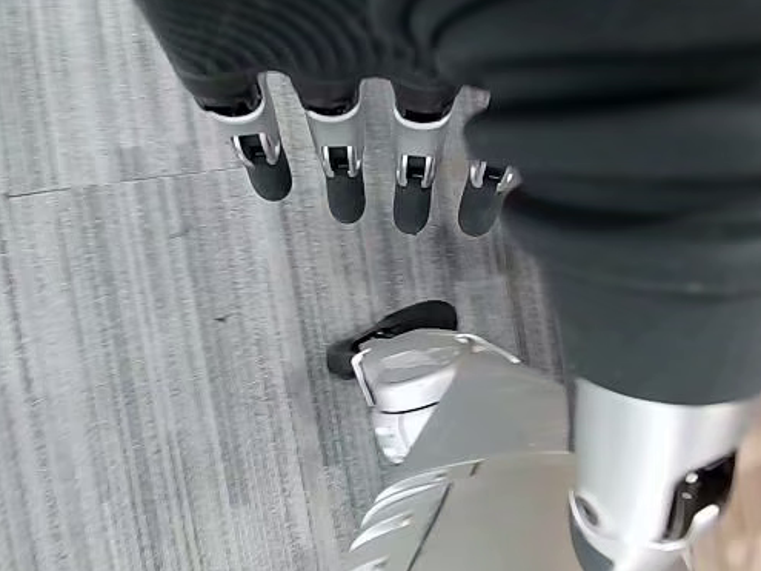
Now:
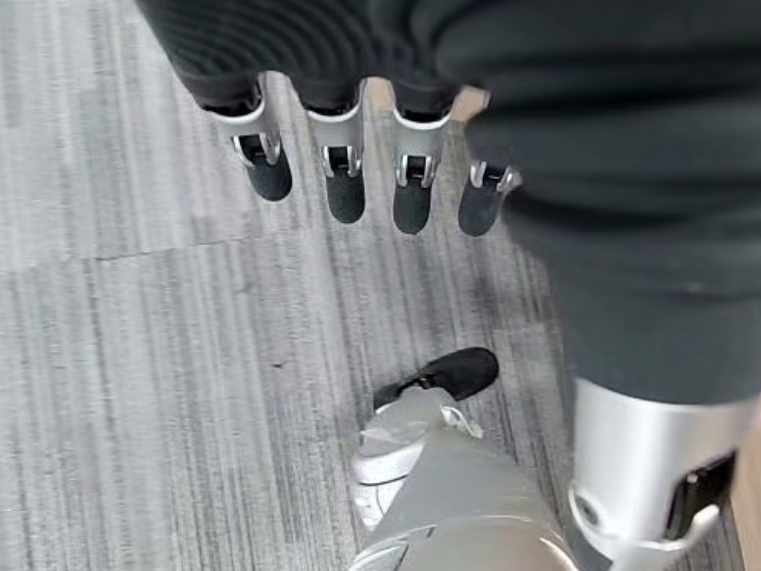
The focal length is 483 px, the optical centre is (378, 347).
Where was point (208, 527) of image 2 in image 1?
[144, 494]
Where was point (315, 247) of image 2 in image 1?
hidden
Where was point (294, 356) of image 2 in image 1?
[239, 308]
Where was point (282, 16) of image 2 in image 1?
on the gripper
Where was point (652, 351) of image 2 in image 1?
on the gripper
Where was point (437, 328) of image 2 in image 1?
[395, 279]
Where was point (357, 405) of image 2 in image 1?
[309, 362]
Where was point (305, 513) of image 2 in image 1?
[251, 476]
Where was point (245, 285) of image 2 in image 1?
[182, 228]
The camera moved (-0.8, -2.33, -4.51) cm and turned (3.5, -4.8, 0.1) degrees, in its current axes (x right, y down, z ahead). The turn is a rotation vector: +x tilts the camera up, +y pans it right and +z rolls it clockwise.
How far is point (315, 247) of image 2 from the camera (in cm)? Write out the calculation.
Same point in image 1: hidden, so can't triangulate
Estimated depth: about 69.6 cm
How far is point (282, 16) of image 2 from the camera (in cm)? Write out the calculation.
Same point in image 1: it moves with the camera, so can't triangulate
Estimated depth: about 7.1 cm
